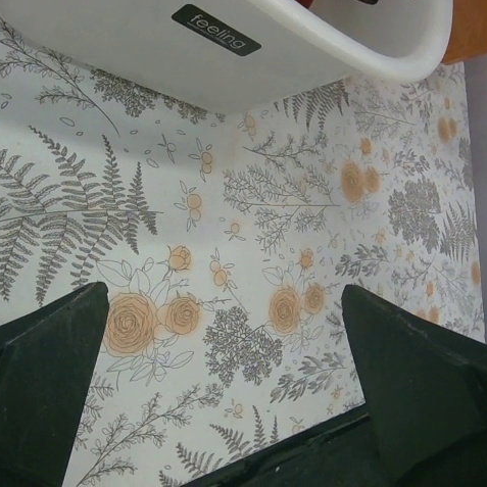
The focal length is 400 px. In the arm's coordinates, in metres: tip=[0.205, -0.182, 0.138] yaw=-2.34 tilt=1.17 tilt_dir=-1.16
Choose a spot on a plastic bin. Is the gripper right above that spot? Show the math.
Plastic bin: at (230, 53)
Spot straight below the gripper: (88, 296)
Gap right in the image ≈ 0.029 m
Gap up in the image ≈ 0.125 m
Image right, in the arm's axes = (cos(yaw), sin(yaw)) = (cos(-2.34), sin(-2.34)) = (-0.696, -0.718)
Image up, in the arm's axes = (-sin(yaw), cos(yaw)) = (0.718, -0.696)
Move = gap right * image right + gap up * image up = 0.029 * (-0.696, -0.718) + 0.125 * (0.718, -0.696) = (0.070, -0.108) m
Goal = tip + move = (0.205, -0.182) + (0.070, -0.108) = (0.275, -0.290) m
Distance to move = sqrt(0.070^2 + (-0.108)^2) = 0.129 m
Lined up (within 0.02 m)? 0.129 >= 0.02, so no
